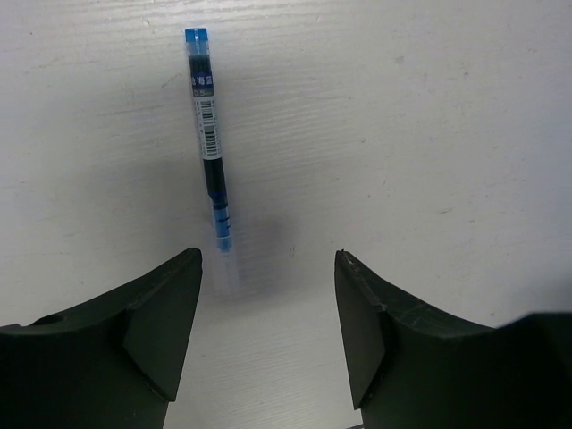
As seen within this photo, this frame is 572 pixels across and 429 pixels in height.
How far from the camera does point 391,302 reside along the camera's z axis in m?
0.088

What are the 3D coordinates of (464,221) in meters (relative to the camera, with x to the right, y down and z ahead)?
(0.124, 0.002, 0.234)

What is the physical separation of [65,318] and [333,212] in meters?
0.159

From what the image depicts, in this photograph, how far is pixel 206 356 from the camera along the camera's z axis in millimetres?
243

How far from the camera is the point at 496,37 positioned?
7.18 inches

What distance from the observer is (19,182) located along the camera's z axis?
6.63 inches

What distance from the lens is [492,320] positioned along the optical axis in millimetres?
287

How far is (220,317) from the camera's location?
0.754 feet

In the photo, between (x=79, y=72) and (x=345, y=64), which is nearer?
(x=79, y=72)

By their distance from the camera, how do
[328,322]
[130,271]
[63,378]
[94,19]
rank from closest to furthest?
[63,378]
[94,19]
[130,271]
[328,322]

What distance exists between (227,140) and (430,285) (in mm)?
180

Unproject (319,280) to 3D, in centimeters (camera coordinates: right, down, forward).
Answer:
(2.7, 4.1, 23.2)

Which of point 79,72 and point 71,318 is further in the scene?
point 79,72

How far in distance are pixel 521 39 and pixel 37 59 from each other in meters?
0.237

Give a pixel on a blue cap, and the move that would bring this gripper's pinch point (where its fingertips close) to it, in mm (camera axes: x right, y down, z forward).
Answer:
(197,36), offset (-30, -95, 1)

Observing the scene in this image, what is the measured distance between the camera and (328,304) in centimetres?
24.3

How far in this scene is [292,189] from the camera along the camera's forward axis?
199mm

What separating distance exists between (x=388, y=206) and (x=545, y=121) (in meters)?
0.108
